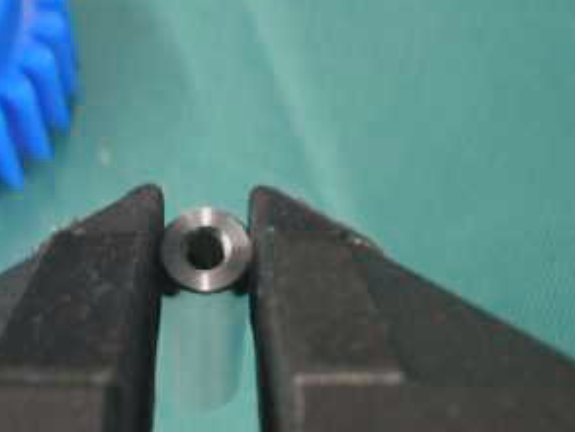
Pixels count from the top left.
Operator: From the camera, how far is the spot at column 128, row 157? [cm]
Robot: about 30 centimeters
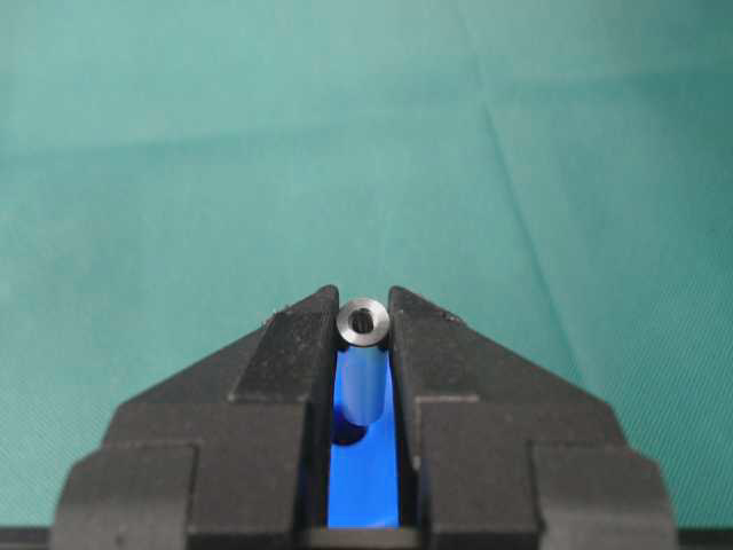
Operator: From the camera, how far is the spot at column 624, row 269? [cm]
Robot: about 28 centimeters
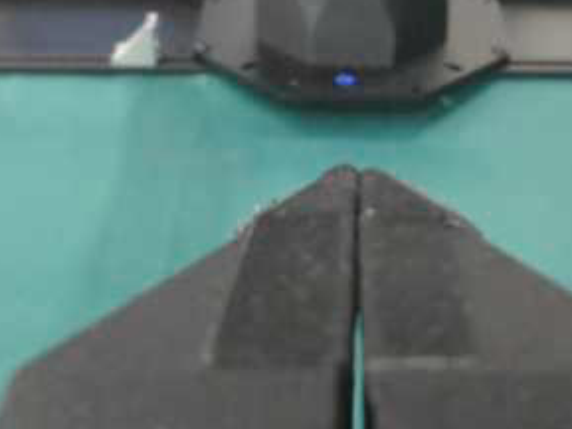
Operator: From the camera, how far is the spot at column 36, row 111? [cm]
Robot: about 78 centimeters
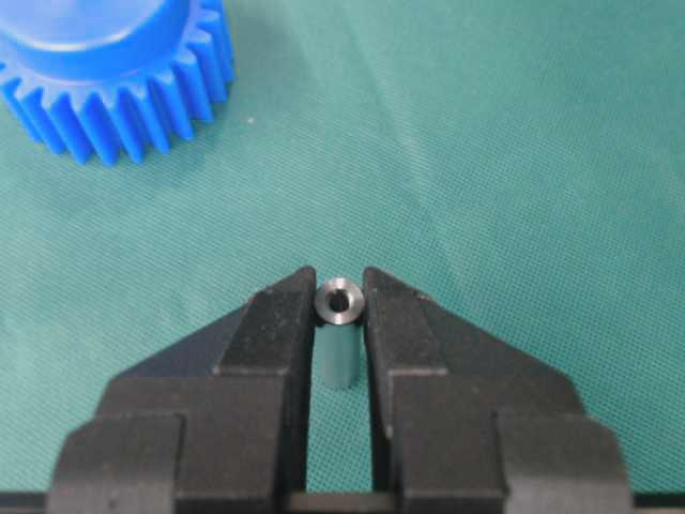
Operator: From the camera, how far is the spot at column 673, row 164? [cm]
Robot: about 23 centimeters
